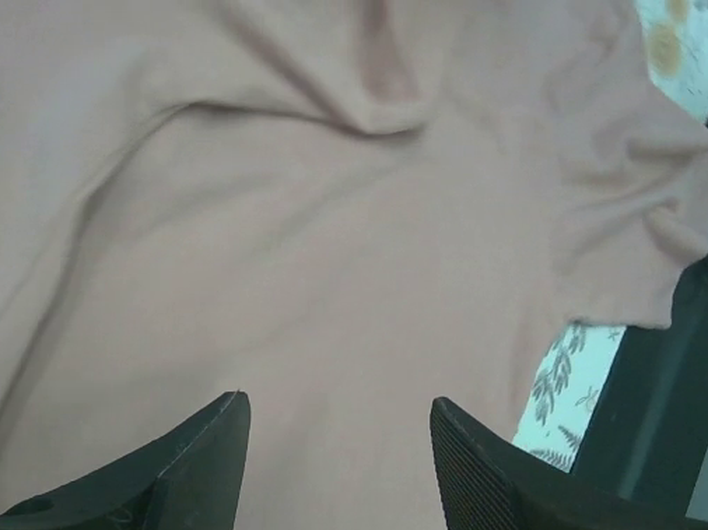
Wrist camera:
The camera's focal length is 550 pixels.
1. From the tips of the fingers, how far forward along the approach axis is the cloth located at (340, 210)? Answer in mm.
138 mm.
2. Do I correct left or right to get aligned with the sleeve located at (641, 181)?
Right.
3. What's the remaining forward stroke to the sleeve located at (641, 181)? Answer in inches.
9.5 in.
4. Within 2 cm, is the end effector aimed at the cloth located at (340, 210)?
No.
